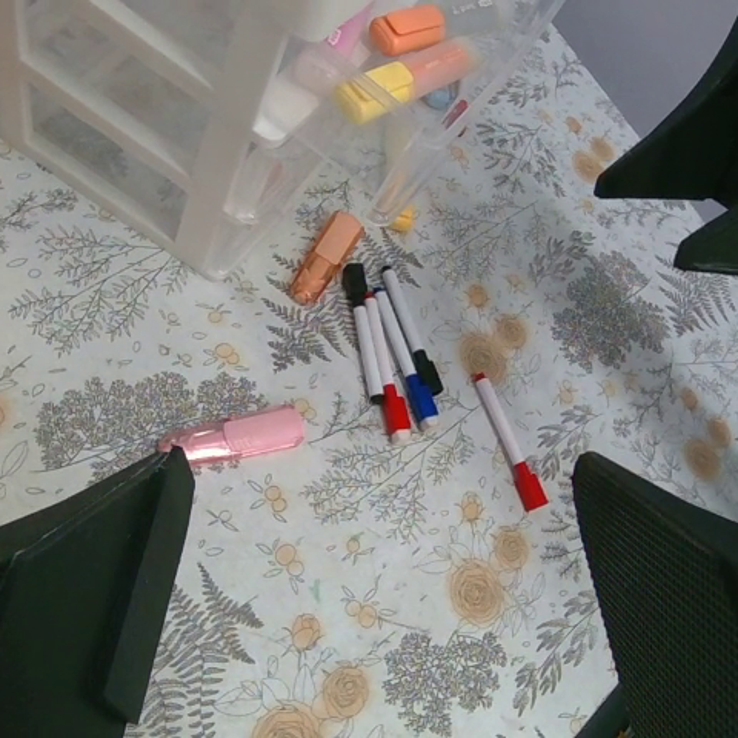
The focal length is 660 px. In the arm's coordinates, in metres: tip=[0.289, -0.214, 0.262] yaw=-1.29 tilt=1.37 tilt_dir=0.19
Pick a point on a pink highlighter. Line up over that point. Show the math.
Pink highlighter: at (260, 434)
Going straight down, the gripper lands at: (193, 606)
Offset right in the image: about 0.024 m
Offset up in the image: about 0.097 m
Image right, in the arm's axes = (cos(yaw), sin(yaw)) = (cos(-1.29), sin(-1.29)) = (0.277, -0.961)
Image up, in the arm's axes = (-sin(yaw), cos(yaw)) = (0.961, 0.277)
Move = offset right * image right + offset up * image up = 0.024 * (0.277, -0.961) + 0.097 * (0.961, 0.277) = (0.100, 0.004) m
Goal = tip + move = (0.289, -0.214) + (0.100, 0.004) = (0.389, -0.210) m
Distance to move = sqrt(0.100^2 + 0.004^2) = 0.100 m
Lined up already (within 0.02 m)? 0.100 >= 0.02, so no
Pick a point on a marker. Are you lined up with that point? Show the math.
Marker: at (531, 492)
Going straight down, the gripper lands at: (193, 606)
Offset right in the image: about 0.219 m
Offset up in the image: about 0.087 m
Image right, in the arm's axes = (cos(yaw), sin(yaw)) = (cos(-1.29), sin(-1.29)) = (0.277, -0.961)
Image up, in the arm's axes = (-sin(yaw), cos(yaw)) = (0.961, 0.277)
Move = offset right * image right + offset up * image up = 0.219 * (0.277, -0.961) + 0.087 * (0.961, 0.277) = (0.144, -0.186) m
Goal = tip + move = (0.289, -0.214) + (0.144, -0.186) = (0.433, -0.400) m
Distance to move = sqrt(0.144^2 + (-0.186)^2) = 0.235 m
Lined up (within 0.02 m)? 0.235 >= 0.02, so no
